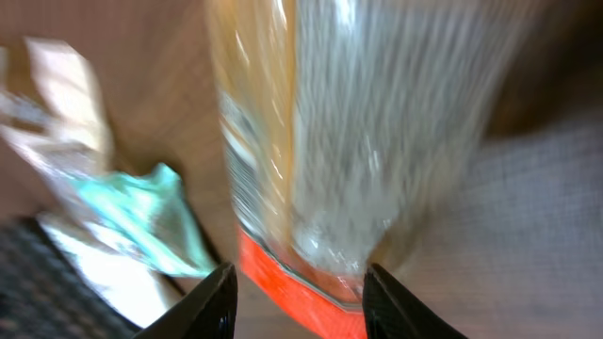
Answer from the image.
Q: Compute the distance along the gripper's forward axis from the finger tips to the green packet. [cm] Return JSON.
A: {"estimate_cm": 9.3}
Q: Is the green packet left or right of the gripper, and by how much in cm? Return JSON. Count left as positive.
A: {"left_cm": 10.2}
